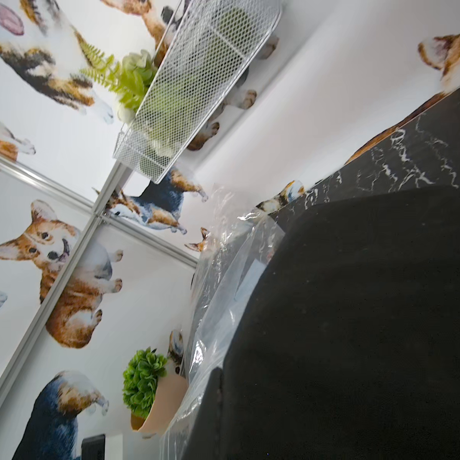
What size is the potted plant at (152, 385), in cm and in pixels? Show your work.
Physical size ≈ 18.0 cm
Endpoints: (132, 427), (166, 358)
Apparent size = sqrt((166 - 132)^2 + (427 - 358)^2) = 77 px
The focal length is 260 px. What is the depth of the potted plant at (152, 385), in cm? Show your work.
Depth = focal length * physical size / apparent size = 260 * 18.0 / 77 = 60.8 cm
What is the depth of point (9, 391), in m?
0.606
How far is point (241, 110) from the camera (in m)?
0.580
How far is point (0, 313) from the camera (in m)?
0.647
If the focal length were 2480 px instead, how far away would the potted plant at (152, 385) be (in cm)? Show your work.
Depth = focal length * physical size / apparent size = 2480 * 18.0 / 77 = 579.7 cm
